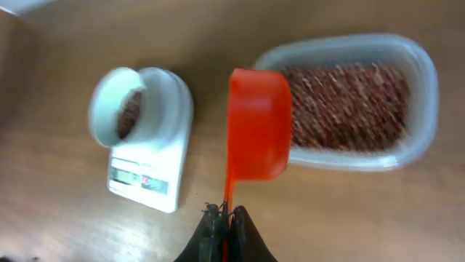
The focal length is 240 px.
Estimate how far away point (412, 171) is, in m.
0.241
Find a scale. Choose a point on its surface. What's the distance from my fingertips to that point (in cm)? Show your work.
Where the fingertips would meet: pixel (229, 217), depth ≈ 9.5 cm
Scale: pixel (147, 156), depth ≈ 38.4 cm
Forward = object depth - fingertip depth = 38.4 - 9.5 = 28.9 cm
Right of the fingertips ≈ -13.4 cm
Down from the fingertips ≈ 0.7 cm
Distance = √(forward² + right² + down²) = √(28.9² + (-13.4)² + 0.7²) = 31.9 cm
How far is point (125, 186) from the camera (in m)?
0.405
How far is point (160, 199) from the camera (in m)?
0.363
